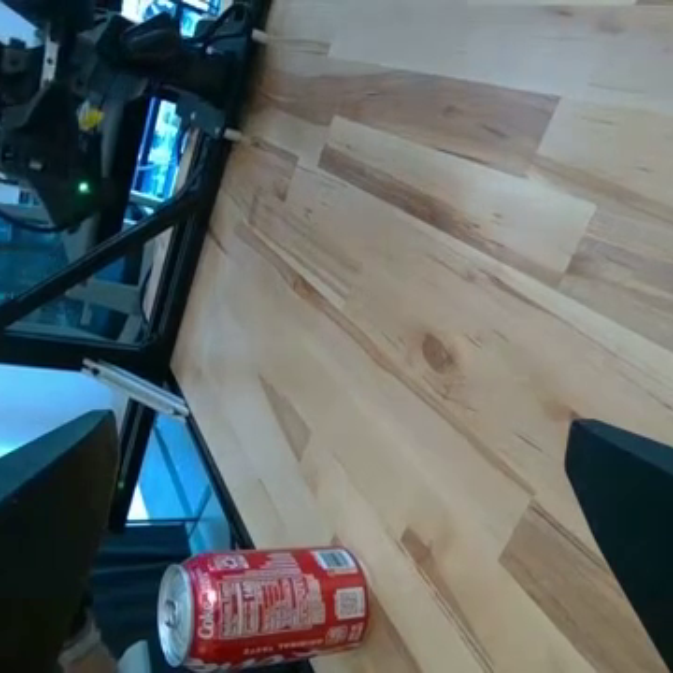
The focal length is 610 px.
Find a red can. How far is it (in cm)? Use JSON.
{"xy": [260, 608], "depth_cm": 34.7}
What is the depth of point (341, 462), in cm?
44.0
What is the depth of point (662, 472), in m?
0.084
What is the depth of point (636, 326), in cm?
25.9
